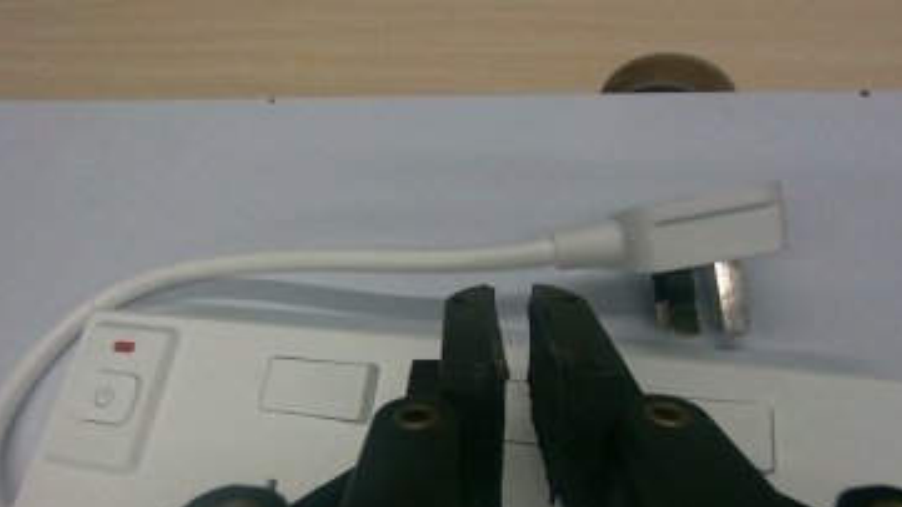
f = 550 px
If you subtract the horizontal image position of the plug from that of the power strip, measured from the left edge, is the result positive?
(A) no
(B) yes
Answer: A
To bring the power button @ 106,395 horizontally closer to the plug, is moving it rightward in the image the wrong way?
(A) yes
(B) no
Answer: B
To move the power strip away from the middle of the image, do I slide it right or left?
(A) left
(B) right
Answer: A
